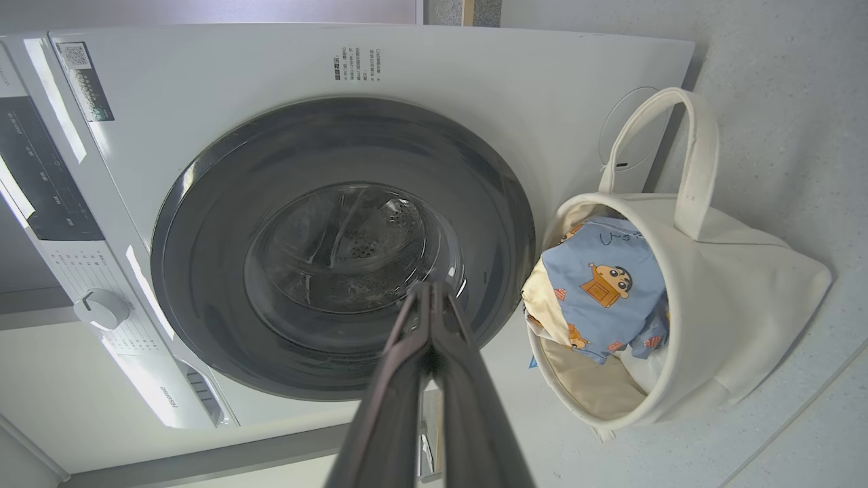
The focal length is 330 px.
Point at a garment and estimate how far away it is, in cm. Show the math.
Location: (601, 266)
Edges: (586, 221), (626, 344)
Apparent size = sqrt((626 - 586)**2 + (344 - 221)**2) = 129 px
True size ~ 15.5 cm
Depth = focal length * true size / apparent size = 330 * 15.5 / 129 = 39.7 cm
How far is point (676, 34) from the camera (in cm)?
46.3
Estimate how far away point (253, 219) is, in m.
0.391
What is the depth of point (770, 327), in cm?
31.1
